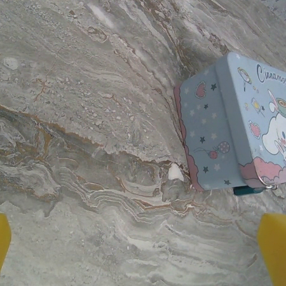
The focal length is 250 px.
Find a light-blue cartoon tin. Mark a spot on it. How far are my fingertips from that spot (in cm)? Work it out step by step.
Where the fingertips would meet: at (133, 227), depth ≈ 9.3 cm
Light-blue cartoon tin: at (254, 120), depth ≈ 22.7 cm
Ahead = object depth - fingertip depth = 22.7 - 9.3 = 13.4 cm
Right of the fingertips ≈ 11.3 cm
Down from the fingertips ≈ -4.7 cm
Total distance = √(ahead² + right² + down²) = √(13.4² + 11.3² + (-4.7)²) = 18.1 cm
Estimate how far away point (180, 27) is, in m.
0.338
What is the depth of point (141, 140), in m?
0.243
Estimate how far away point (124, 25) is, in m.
0.275
